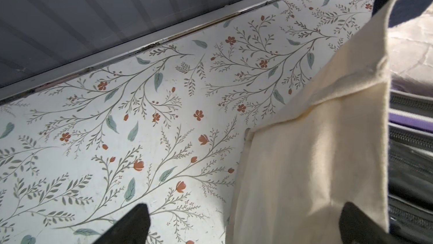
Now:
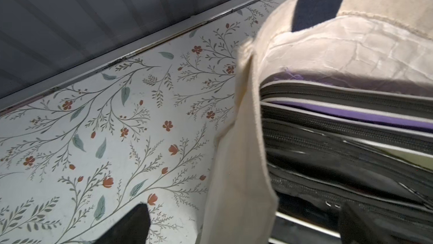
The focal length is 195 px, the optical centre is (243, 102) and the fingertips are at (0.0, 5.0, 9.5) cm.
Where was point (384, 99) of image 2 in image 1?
out of view
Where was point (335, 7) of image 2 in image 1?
[425, 5]
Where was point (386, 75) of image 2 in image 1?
out of view
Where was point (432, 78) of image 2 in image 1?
out of view
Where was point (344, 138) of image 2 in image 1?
[410, 148]
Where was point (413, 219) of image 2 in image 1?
out of view
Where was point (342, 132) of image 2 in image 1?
[406, 142]
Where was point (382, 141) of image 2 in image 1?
out of view
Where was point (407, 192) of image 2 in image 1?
out of view
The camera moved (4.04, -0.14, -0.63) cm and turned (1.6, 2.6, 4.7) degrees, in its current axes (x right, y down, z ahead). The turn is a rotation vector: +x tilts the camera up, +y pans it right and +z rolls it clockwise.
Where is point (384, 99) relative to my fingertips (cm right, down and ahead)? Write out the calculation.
Same point in image 1: out of view, so can't triangulate
Depth by eye: about 16.3 cm
Right of the camera = (x - centre x) * depth / focal length = (384 - 243) * 16.3 / 195 = 11.8 cm
Down from the camera = (y - centre y) * depth / focal length = (99 - 102) * 16.3 / 195 = -0.3 cm
From the fingertips = (right, down, depth) - fingertips = (11.8, -0.3, 16.3) - (0.0, 5.0, 9.5) = (11.8, -5.3, 6.8) cm
Would closing now pinch that exact spot? no
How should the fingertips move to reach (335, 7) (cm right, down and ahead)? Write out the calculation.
Same point in image 1: (425, 5)
Lens distortion: small
With the camera's turn undone = (425, 5) rotated by (-1.6, -2.6, -4.7) degrees = (399, 2)
Shift in x = 399 - 335 = 64 px
Pixels from centre = 399 - 243 = 156 px
Depth = (focal length * move right - pixels from centre * move ahead) / shift = (195 * 4.04 - 156 * (-0.63)) / 64 = (787.8 - (-98.28)) / 64 = 886.08 / 64 = 13.8 cm
Right of the camera: about 6.5 cm
Down from the camera: about -6.3 cm
From the fingertips = (right, down, depth) - fingertips = (6.5, -6.3, 13.8) - (0.0, 5.0, 9.5) = (6.5, -11.3, 4.3) cm
Would closing now pinch that exact spot? no
